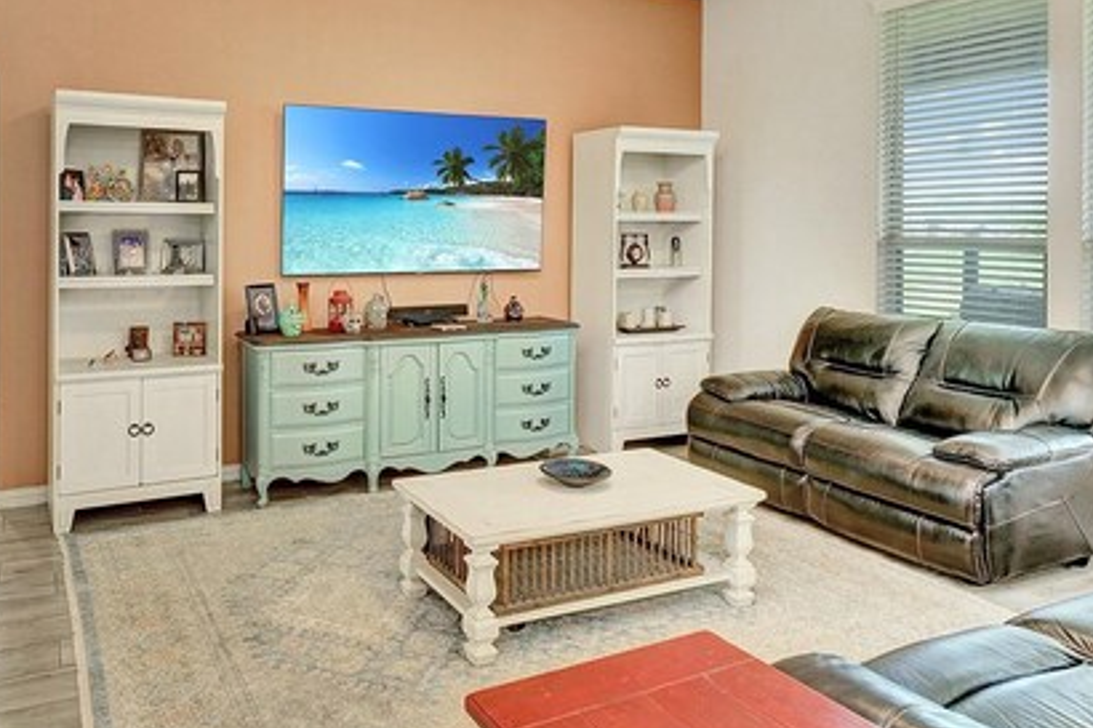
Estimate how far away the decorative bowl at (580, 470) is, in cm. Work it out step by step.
Edge pixels: (541, 471), (611, 471)
Actual span ≈ 25.8 cm
Span in the image = 611 - 541 = 70 px
Focal length ≈ 880 px
Depth = focal length * actual span / span in the image = 880 * 25.8 / 70 = 324.3 cm
